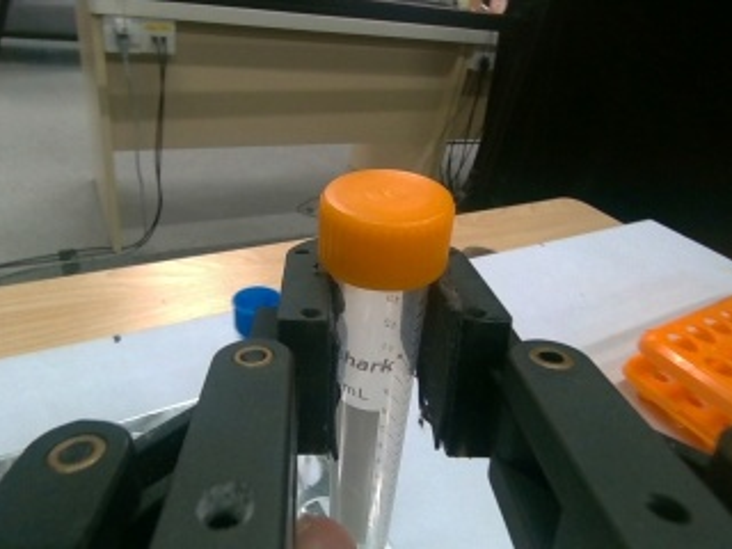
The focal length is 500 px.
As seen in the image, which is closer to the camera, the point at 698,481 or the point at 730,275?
the point at 698,481

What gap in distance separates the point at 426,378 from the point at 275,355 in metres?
0.034

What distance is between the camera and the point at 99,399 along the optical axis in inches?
10.00

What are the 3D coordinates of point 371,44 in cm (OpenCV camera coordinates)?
(1.5, -71.9, 155.8)

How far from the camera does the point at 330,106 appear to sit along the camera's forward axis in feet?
5.321

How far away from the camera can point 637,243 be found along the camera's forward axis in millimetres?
551

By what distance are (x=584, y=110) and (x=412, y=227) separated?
1459 millimetres

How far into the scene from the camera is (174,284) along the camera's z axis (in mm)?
380

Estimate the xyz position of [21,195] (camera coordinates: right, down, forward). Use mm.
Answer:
(-1242, -285, 1674)

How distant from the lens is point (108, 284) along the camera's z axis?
1.195 ft

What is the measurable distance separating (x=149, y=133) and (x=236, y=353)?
147.7 cm

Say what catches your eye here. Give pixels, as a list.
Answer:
- blue-capped tube (255, 309)
- orange-capped clear tube (383, 332)

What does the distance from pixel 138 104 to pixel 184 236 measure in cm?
47.6

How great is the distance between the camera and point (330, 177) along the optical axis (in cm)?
225.9

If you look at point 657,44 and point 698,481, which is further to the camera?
point 657,44

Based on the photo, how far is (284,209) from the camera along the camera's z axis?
193.5 cm

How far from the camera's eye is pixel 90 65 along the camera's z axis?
1312 millimetres

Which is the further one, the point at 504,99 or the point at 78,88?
the point at 78,88
